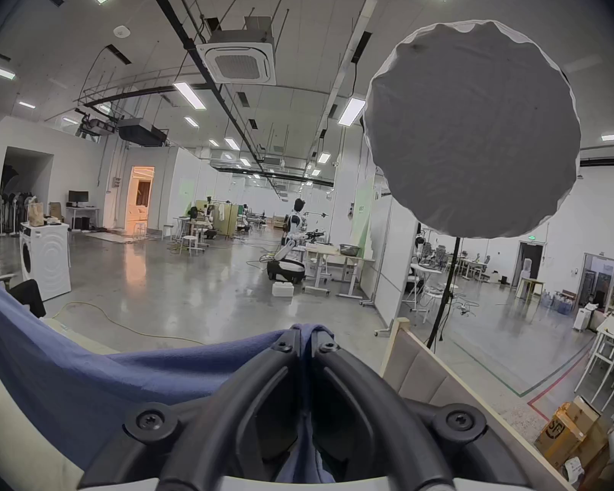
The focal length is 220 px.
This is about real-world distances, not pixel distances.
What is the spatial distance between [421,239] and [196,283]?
14.852 ft

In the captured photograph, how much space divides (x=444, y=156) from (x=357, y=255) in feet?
10.012

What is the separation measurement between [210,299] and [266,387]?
3.088 m

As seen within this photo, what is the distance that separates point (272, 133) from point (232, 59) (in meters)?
5.171

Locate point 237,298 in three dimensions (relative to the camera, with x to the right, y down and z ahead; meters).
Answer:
(-0.999, 0.760, 2.965)

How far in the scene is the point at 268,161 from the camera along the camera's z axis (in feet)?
24.139

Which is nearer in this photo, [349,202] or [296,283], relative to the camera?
[296,283]

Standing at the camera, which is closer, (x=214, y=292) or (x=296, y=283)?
(x=214, y=292)

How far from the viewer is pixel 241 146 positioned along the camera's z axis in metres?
7.076

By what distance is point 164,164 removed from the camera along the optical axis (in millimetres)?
5707

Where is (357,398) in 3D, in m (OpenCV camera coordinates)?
(0.016, 0.049, 0.058)

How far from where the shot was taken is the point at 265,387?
65 millimetres

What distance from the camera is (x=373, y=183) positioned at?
3.435m

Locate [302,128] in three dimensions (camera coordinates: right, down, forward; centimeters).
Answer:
(-15.7, -402.1, 676.8)

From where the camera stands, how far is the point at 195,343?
66.46 inches

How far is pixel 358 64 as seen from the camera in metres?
3.600

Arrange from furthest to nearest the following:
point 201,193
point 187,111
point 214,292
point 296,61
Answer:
point 201,193
point 187,111
point 296,61
point 214,292

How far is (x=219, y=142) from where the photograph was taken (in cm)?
681.2

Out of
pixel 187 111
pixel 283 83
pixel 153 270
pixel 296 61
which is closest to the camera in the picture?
pixel 153 270

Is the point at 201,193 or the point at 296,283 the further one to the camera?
the point at 201,193

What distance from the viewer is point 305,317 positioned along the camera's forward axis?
8.926ft

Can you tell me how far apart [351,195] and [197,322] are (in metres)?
4.916

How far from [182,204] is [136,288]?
4.754m
